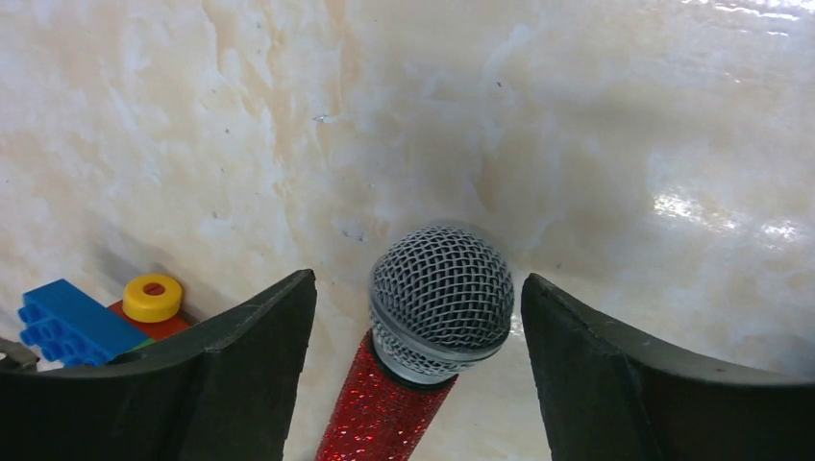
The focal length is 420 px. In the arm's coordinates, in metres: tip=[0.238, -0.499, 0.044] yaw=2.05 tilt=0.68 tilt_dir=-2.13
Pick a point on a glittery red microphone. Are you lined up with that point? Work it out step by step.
Glittery red microphone: at (442, 295)
Spot straight below the gripper: (414, 284)
Gap right in the picture ≈ 0.015 m
Gap up in the picture ≈ 0.005 m (measured parallel to the ground, though from here the point appears below the landing spot)
Picture right, in the arm's axes = (cos(yaw), sin(yaw)) = (cos(2.05), sin(2.05)) = (-0.461, 0.887)
Picture up, in the arm's axes = (-sin(yaw), cos(yaw)) = (-0.887, -0.461)
Move = gap right × picture right + gap up × picture up = 0.015 × (-0.461, 0.887) + 0.005 × (-0.887, -0.461) = (-0.011, 0.011) m
Goal = tip + move = (0.238, -0.499) + (-0.011, 0.011) = (0.227, -0.488) m
Length of the move = √((-0.011)² + 0.011²) = 0.016 m
Lined up (within 0.02 m)? 0.016 < 0.02, so yes
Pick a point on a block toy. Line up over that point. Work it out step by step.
Block toy: at (80, 333)
Spot straight below the gripper: (414, 284)
Gap right in the picture ≈ -0.169 m
Gap up in the picture ≈ -0.048 m
Picture right, in the arm's axes = (cos(yaw), sin(yaw)) = (cos(2.05), sin(2.05)) = (-0.461, 0.887)
Picture up, in the arm's axes = (-sin(yaw), cos(yaw)) = (-0.887, -0.461)
Move = gap right × picture right + gap up × picture up = -0.169 × (-0.461, 0.887) + (-0.048) × (-0.887, -0.461) = (0.120, -0.128) m
Goal = tip + move = (0.238, -0.499) + (0.120, -0.128) = (0.358, -0.627) m
Length of the move = √(0.120² + (-0.128)²) = 0.175 m
Lined up before the move (within 0.02 m)? 0.175 ≥ 0.02, so no
